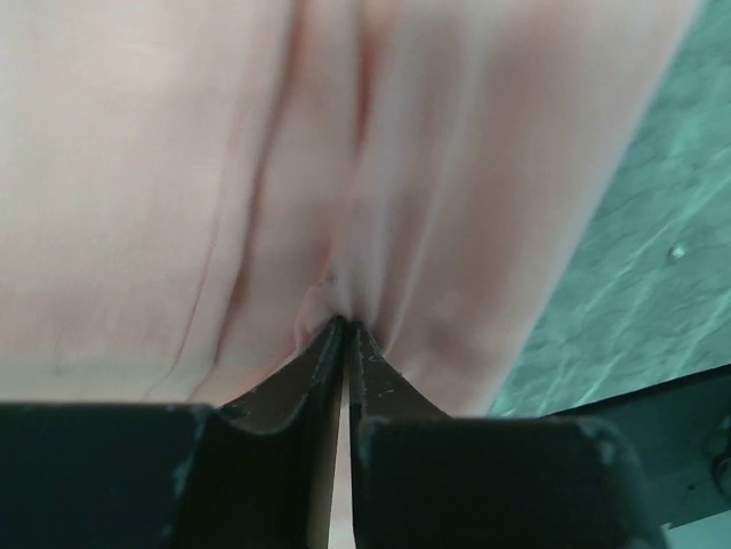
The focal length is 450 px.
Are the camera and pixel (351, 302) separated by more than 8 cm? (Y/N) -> Y
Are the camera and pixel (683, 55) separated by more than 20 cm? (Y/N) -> N
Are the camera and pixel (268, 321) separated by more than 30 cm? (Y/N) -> N
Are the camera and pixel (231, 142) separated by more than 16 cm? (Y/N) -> N
